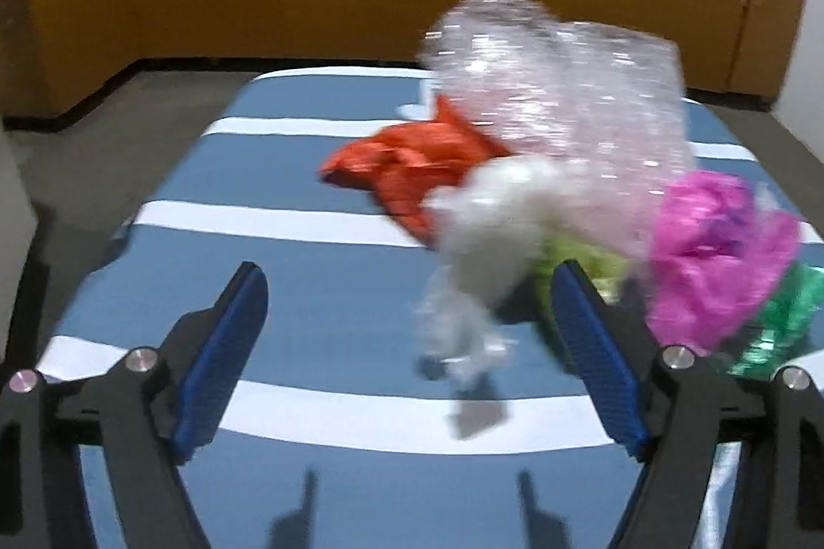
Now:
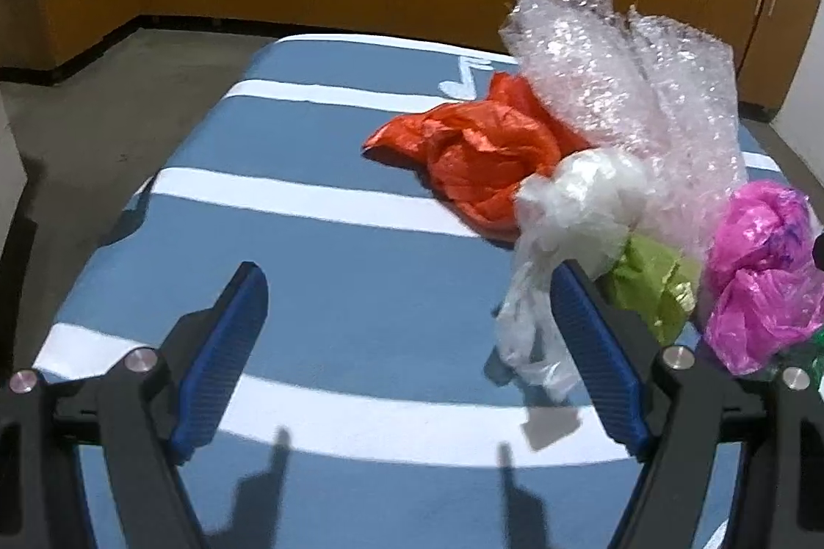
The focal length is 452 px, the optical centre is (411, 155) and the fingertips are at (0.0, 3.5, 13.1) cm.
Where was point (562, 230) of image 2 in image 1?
[475, 234]
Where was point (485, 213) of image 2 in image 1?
[425, 224]
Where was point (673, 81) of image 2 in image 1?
[596, 84]
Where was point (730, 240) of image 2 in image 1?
[667, 230]
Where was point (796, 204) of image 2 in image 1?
[741, 189]
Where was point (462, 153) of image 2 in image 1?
[402, 170]
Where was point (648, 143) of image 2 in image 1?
[577, 145]
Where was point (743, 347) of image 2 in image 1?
[685, 332]
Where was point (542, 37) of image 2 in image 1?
[463, 56]
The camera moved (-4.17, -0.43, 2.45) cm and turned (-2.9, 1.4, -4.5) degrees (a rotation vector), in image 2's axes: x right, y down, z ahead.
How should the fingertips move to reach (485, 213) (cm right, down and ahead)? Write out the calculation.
Same point in image 1: (425, 224)
Lens distortion: small
Corrected for the turn = (425, 224) rotated by (2.9, -1.4, 4.5) degrees = (409, 201)
Parallax in x = 409 − 485 = -76 px
Pixels from centre = 409 − 411 = -2 px
Depth = (focal length × move right − pixels from centre × move ahead) / parallax = (452 × (-4.17) − (-2) × 2.45) / (-76) = (-1884.84 − (-4.9)) / (-76) = -1879.94 / (-76) = 24.7 cm
Right of the camera = (x − centre x) × depth / focal length = (485 − 411) × 24.7 / 452 = 4.0 cm
Down from the camera = (y − centre y) × depth / focal length = (213 − 155) × 24.7 / 452 = 3.2 cm
From the fingertips = (right, down, depth) − fingertips = (4.0, 3.2, 24.7) − (0.0, 3.5, 13.1) = (4.0, -0.3, 11.6) cm
Between the fingers? no
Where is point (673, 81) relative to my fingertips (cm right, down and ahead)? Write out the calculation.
Same point in image 1: (596, 84)
Lens distortion: too large to triangulate
Estimated depth ≈ 23.2 cm
Right of the camera ≈ 15.4 cm
Down from the camera ≈ -4.4 cm
From the fingertips = (right, down, depth) − fingertips = (15.4, -4.4, 23.2) − (0.0, 3.5, 13.1) = (15.4, -7.9, 10.1) cm
Between the fingers? no
